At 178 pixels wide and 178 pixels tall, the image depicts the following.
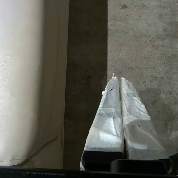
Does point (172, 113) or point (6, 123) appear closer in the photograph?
point (6, 123)

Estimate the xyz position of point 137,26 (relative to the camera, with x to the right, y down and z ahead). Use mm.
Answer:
(196, -253, 641)

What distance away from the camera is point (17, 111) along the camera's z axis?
19.6 centimetres

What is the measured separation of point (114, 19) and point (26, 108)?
0.574 meters

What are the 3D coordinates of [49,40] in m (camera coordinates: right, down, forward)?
(-0.056, -0.070, 0.238)

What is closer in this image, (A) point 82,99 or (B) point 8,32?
(B) point 8,32

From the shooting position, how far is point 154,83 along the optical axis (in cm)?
61.0

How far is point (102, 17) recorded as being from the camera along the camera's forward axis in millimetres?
653

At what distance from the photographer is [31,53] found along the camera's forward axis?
0.207m

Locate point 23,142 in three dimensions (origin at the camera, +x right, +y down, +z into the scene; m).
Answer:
(-0.078, 0.064, 0.197)

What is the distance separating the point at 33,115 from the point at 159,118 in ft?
1.719

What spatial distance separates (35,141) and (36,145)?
0.040 ft

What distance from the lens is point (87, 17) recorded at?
0.656 m

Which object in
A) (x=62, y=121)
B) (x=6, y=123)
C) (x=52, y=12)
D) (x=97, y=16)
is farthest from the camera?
(x=97, y=16)

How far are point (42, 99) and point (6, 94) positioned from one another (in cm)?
4.3

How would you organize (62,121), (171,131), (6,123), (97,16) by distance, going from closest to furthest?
(6,123)
(62,121)
(171,131)
(97,16)

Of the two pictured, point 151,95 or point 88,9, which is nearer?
point 151,95

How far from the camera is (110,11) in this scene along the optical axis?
2.149ft

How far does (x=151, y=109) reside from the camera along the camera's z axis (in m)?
0.598

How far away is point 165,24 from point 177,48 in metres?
0.113

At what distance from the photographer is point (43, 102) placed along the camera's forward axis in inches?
8.77

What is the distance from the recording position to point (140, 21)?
2.109 ft

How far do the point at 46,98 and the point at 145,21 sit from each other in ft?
1.904
